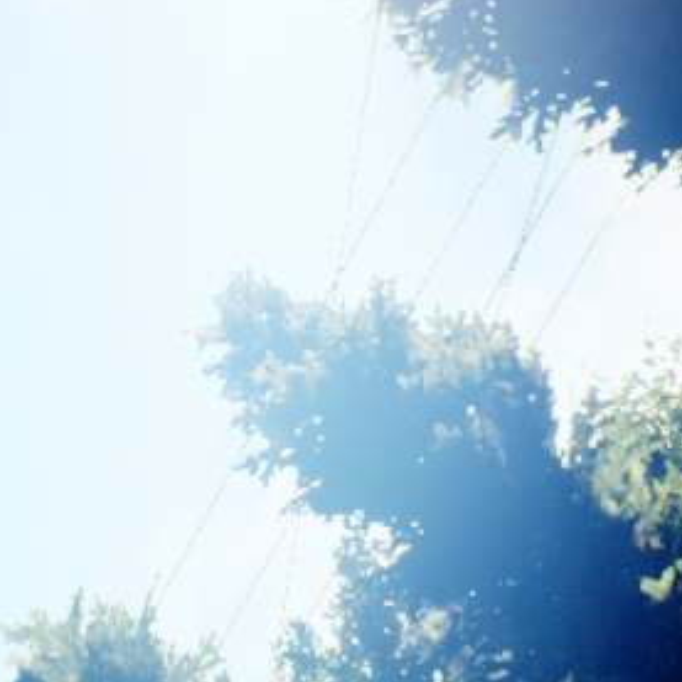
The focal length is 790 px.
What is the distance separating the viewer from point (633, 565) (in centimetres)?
849

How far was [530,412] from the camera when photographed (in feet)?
29.5

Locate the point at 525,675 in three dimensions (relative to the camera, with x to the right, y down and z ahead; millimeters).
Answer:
(1808, 3382, 8643)

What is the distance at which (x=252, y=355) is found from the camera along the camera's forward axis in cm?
1010

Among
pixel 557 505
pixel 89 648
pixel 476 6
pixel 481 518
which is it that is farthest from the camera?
pixel 89 648

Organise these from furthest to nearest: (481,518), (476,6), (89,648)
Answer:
(89,648) → (476,6) → (481,518)

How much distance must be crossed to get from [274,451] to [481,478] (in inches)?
95.8

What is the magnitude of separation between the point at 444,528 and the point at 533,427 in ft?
5.01

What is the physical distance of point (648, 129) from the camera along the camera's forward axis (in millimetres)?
8653

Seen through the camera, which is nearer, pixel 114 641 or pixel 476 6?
pixel 476 6

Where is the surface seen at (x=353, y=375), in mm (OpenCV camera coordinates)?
(96, 379, 9326)

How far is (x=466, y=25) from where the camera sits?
391 inches

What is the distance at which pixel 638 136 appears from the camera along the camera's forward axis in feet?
28.6

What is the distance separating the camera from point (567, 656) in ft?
24.8

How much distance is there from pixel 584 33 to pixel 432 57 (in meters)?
2.29

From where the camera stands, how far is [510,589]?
8.27 metres

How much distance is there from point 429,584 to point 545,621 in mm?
1672

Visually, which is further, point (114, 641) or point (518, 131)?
point (114, 641)

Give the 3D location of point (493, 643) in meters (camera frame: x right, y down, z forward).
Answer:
(1.27, 2.61, 7.32)

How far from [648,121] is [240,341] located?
562 centimetres

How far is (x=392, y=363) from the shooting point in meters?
9.62

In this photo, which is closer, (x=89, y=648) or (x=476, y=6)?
(x=476, y=6)

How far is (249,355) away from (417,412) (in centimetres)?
248
